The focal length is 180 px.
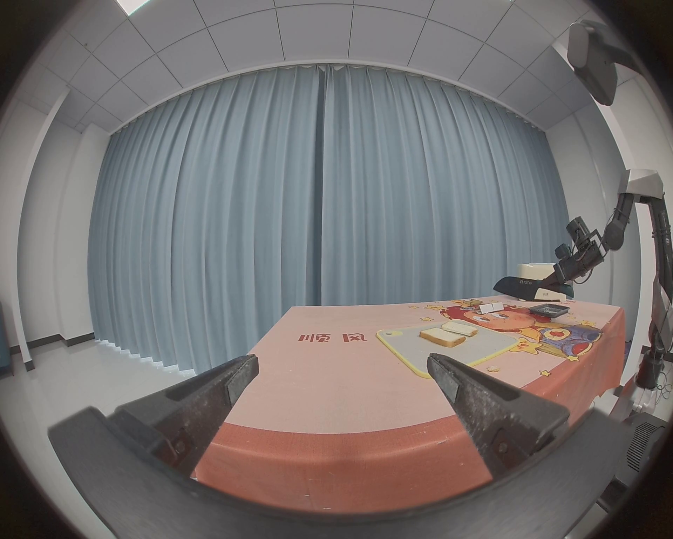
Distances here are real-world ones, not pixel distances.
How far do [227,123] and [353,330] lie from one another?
1792 millimetres

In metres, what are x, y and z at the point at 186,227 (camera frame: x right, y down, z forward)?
(-1.123, -0.300, 1.127)

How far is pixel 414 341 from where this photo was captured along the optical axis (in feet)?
1.074

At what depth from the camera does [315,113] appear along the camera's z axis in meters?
1.149

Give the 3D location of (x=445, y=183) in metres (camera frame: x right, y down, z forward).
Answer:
(0.833, -0.640, 1.176)

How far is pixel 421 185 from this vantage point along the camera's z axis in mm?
1180

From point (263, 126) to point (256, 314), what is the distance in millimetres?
1406

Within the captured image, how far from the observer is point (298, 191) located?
1.150 meters

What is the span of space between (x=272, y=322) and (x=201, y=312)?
0.571 metres

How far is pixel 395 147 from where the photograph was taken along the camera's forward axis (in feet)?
3.879

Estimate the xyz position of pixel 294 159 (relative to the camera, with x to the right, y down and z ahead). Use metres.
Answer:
(-0.281, -0.756, 1.151)

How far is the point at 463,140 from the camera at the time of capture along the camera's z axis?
1.163 meters

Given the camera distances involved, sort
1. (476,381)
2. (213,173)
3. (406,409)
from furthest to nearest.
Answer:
(213,173) → (406,409) → (476,381)

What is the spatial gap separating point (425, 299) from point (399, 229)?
20.49 inches

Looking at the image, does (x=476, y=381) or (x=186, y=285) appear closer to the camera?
(x=476, y=381)

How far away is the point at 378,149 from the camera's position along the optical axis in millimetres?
1167

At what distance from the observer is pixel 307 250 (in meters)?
1.144

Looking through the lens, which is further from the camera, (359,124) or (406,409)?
(359,124)

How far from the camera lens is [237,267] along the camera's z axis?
3.870ft

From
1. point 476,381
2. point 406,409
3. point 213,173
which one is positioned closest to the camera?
point 476,381

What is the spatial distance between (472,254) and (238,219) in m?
1.742

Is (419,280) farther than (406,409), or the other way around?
(419,280)

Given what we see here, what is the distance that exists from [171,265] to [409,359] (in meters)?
1.647
